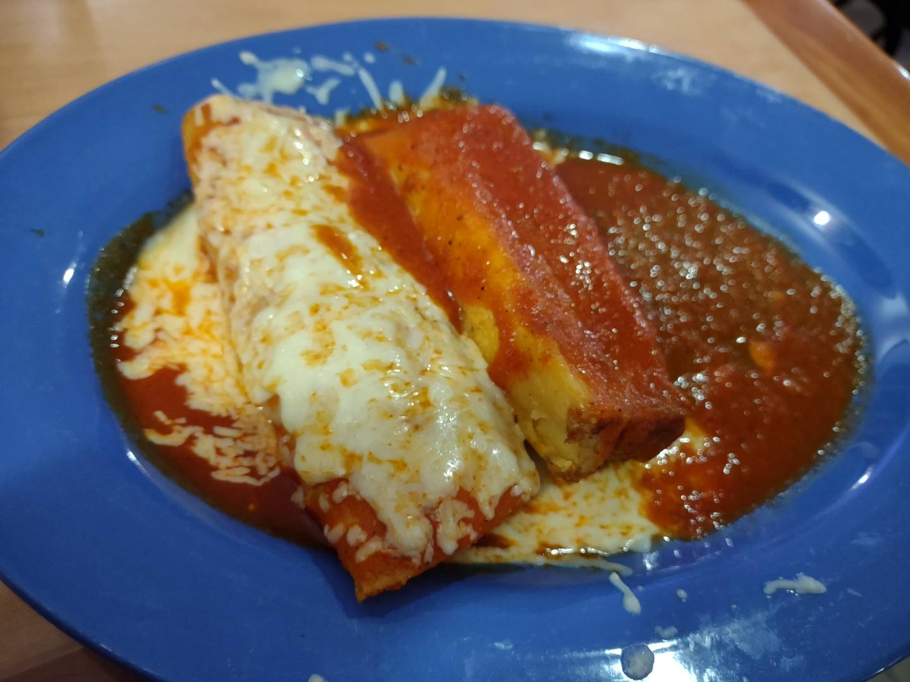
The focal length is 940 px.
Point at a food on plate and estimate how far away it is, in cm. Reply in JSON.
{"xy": [467, 341], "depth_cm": 26.9}
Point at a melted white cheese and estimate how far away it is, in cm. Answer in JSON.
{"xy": [349, 336], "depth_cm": 24.6}
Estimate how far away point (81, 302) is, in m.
0.265
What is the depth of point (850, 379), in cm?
29.1
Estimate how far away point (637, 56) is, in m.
0.352
